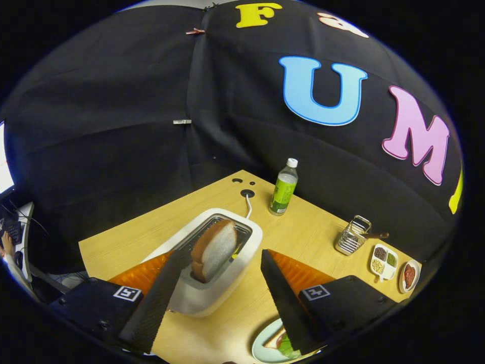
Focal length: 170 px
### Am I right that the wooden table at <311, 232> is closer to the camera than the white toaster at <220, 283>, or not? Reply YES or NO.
NO

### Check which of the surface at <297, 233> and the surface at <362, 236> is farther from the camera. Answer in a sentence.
The surface at <297, 233> lies farther out.

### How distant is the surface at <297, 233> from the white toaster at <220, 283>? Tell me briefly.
Somewhere around 36.6cm.

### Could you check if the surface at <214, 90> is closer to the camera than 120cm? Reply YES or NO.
YES

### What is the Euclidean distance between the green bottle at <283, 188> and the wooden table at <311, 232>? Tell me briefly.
19.2cm or so.

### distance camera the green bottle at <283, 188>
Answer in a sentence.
I'd estimate 47.9cm.

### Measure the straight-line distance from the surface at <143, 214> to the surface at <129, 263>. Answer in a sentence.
The distance is about 20.9cm.

